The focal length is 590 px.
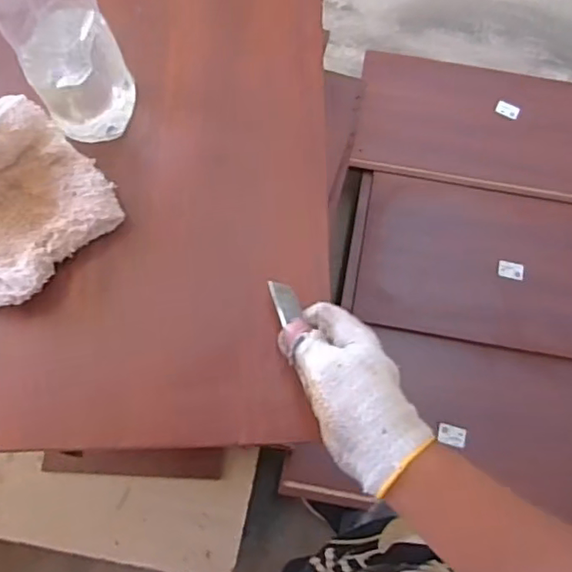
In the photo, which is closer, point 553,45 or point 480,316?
point 480,316

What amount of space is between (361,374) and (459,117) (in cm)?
129.9

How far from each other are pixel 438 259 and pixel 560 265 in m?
0.298

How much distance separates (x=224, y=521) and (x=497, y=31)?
158.6cm

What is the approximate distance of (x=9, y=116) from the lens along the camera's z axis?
52.2 cm

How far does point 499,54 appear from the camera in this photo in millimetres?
1773

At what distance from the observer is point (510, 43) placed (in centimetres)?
175.1

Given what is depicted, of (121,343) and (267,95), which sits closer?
(121,343)

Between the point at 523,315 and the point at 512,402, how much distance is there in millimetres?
219

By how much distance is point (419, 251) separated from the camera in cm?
144.4

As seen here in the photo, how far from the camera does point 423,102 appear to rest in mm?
1517

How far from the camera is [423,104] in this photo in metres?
1.515

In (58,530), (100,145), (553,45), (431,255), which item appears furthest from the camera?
(553,45)

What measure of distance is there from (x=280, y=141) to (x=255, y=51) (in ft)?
0.367

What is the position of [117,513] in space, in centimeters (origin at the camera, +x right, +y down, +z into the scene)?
(-34.0, 45.7, 129.5)

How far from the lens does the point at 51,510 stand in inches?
51.88

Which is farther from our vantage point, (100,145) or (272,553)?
(272,553)

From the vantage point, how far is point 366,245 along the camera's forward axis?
4.740 feet

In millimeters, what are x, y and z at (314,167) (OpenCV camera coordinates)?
(27, -111, 536)

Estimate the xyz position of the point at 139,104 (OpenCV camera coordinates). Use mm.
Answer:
(-142, -179, 571)

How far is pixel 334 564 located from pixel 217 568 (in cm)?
69.1

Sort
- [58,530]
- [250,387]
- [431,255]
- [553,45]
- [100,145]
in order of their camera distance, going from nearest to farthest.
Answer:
1. [250,387]
2. [100,145]
3. [58,530]
4. [431,255]
5. [553,45]

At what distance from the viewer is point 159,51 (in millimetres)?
588
